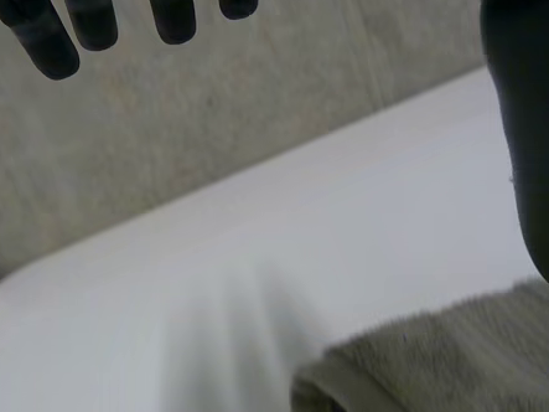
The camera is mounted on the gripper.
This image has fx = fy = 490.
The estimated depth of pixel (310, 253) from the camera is sixteen inches.
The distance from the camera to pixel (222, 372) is thirteen inches.
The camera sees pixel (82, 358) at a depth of fifteen inches.
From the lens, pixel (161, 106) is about twenty-four inches away.
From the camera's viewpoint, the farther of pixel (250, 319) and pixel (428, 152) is pixel (428, 152).
